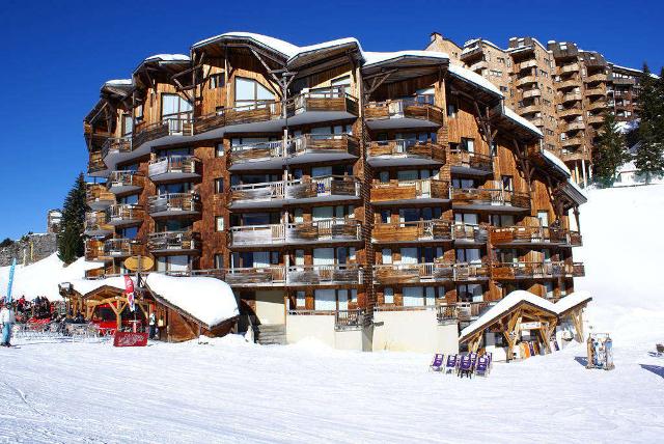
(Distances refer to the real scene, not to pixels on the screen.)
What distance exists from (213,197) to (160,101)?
9.50 meters

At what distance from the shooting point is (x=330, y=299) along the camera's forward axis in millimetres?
33031

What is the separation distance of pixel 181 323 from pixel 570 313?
25494 millimetres

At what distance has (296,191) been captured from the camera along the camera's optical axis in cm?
3256

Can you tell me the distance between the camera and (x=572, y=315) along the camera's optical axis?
36031mm

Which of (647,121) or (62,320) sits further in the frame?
(647,121)

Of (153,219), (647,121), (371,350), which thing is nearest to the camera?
(371,350)

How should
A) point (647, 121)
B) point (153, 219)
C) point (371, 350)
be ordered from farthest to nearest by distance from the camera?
point (647, 121) → point (153, 219) → point (371, 350)

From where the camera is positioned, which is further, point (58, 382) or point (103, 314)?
point (103, 314)

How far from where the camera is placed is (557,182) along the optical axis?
43812 mm

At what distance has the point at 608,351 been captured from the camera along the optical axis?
2394 cm

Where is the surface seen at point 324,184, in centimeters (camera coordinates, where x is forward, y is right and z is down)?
(3191, -49, -238)

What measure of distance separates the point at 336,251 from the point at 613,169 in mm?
56605

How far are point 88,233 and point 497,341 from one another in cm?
3667

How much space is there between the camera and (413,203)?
1353 inches

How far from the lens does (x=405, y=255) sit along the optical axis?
3431 cm

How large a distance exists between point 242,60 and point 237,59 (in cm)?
39

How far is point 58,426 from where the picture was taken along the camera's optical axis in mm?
9656

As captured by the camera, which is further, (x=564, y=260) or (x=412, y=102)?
(x=564, y=260)

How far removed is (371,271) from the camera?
33.1m

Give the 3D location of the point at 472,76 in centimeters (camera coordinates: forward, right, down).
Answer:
(3738, 1034, -1072)

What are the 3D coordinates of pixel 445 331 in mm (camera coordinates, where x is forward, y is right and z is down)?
(31266, 6991, 6735)

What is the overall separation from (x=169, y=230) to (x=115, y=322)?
8272mm
